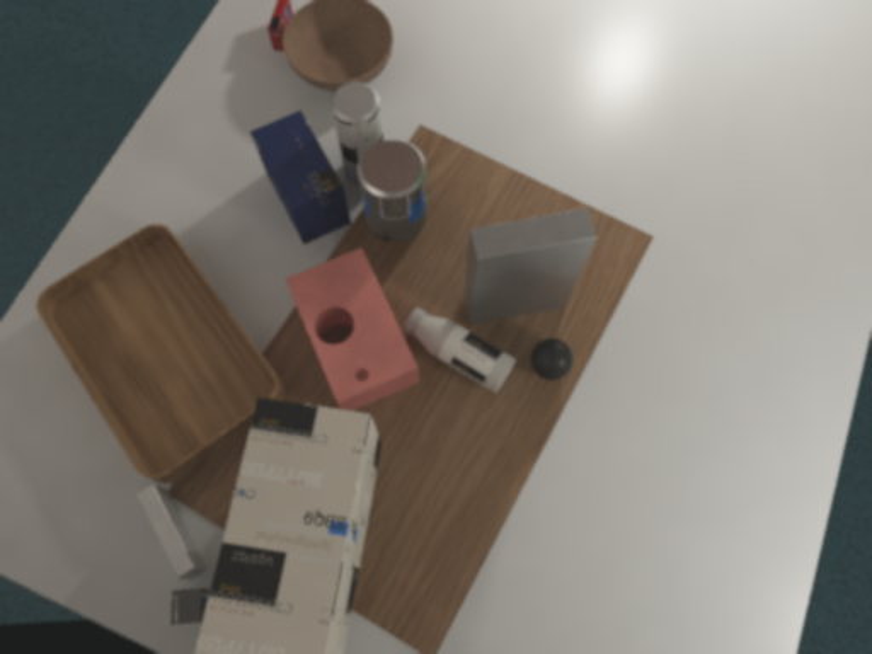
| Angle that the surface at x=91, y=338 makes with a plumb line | 90° |
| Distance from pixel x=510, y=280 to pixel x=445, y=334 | 100 mm |
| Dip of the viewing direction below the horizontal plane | 70° |
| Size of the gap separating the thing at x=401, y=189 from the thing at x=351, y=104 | 14 mm |
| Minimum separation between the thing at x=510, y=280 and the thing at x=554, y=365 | 41 mm |
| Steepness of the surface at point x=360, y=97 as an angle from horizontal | 0° |
